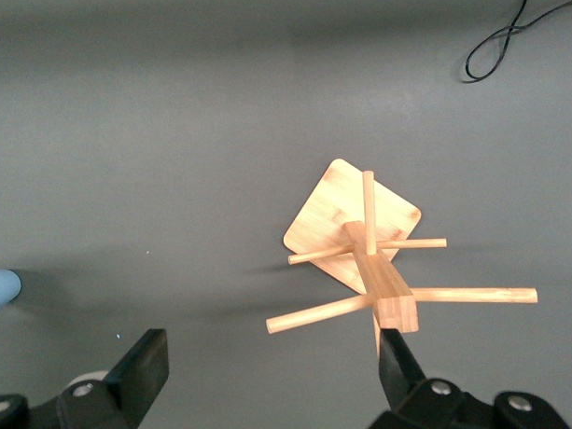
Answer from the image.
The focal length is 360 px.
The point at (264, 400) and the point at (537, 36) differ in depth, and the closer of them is the point at (537, 36).
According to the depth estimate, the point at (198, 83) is 56.8 cm from the camera.
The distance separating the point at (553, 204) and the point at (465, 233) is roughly 14.0 cm.
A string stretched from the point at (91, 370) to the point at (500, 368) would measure 69.7 cm.
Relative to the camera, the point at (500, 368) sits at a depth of 58.0 cm.
